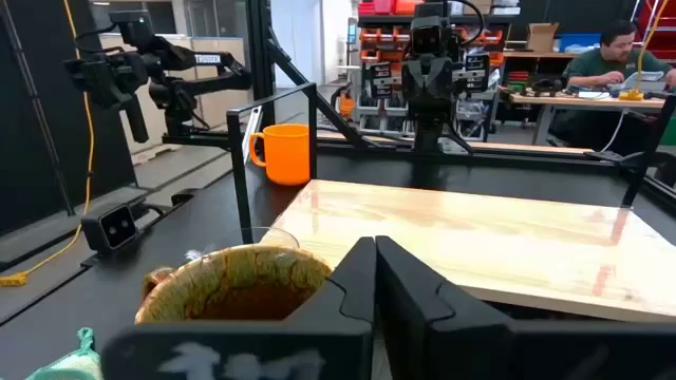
Guess how far pixel column 50, row 286 is from the lens. (in millimeters) Answer: 349 millimetres
Say the depth of pixel column 229, row 44. (in millimeters) Answer: 3738 millimetres
What distance is pixel column 562, row 43 from the camera at? (in millimeters) Answer: 3421 millimetres
Pixel column 412, row 344 from pixel column 50, row 286, distance? (in millimeters) Answer: 427 millimetres
Roughly how far is pixel column 469, row 197 from pixel column 229, row 44 in the actual scene? (in millimeters) Answer: 3923 millimetres
